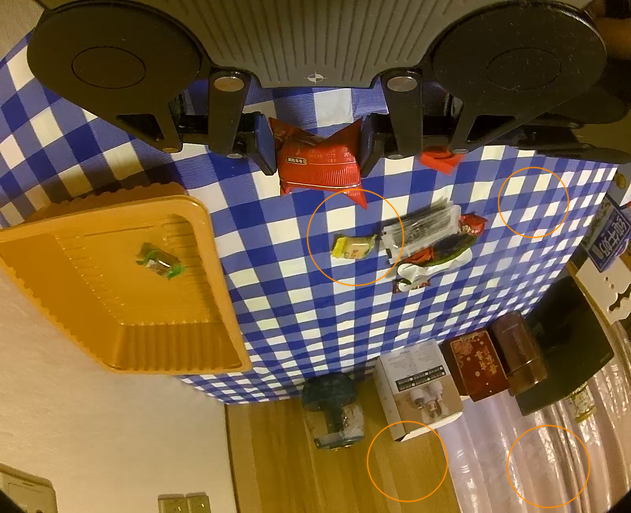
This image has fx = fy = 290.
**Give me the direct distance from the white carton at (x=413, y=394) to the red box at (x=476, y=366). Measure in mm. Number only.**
175

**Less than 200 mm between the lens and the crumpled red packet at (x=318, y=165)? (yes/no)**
Yes.

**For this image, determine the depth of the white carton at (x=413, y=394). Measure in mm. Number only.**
506

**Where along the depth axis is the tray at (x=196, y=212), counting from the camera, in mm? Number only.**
162

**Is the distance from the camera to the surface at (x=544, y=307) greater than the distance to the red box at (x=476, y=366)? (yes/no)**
Yes.

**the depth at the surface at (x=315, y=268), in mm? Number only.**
327

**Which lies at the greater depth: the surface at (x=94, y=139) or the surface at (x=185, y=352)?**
surface at (x=185, y=352)

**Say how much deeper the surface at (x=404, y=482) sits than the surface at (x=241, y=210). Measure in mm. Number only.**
231

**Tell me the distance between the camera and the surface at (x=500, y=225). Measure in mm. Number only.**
342

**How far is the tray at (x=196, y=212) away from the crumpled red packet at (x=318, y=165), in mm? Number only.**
81

